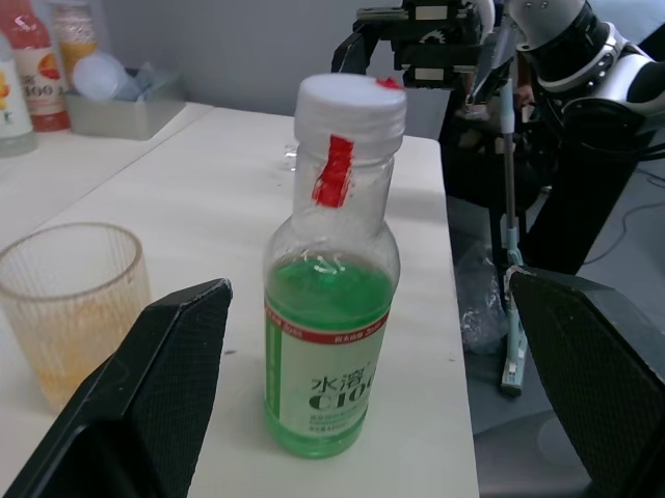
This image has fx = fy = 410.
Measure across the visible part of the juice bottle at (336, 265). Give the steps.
Actual size ≈ 6.1 cm
Edge pixels: (265, 263), (399, 268)
Apparent size = √((399 − 265)² + (268 − 263)²) = 134 px
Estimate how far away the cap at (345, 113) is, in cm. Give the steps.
Actual size ≈ 3.9 cm
Edge pixels: (296, 108), (404, 121)
Apparent size = √((404 − 296)² + (121 − 108)²) = 109 px
Distance from the camera = focal length × actual size / apparent size = 410 × 3.9 / 109 = 14.7 cm
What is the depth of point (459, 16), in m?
0.254
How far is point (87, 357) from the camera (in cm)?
21.6
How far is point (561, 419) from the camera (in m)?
0.079
